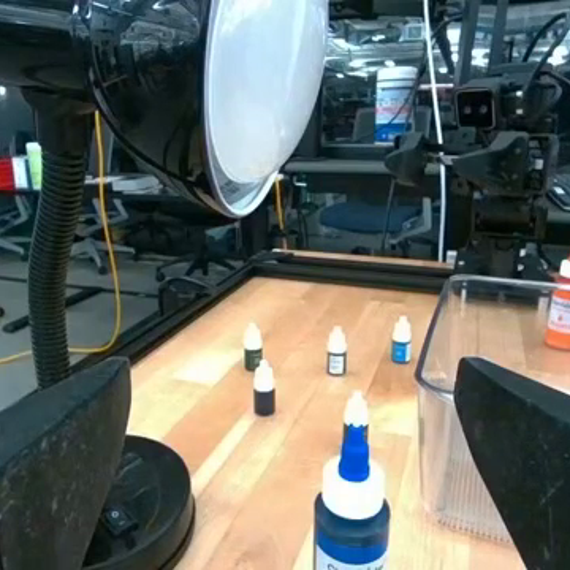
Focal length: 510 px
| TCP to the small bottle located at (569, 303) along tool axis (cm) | 31.8 |
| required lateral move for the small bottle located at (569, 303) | right |
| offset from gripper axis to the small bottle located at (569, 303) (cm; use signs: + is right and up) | (26.6, -10.6) |
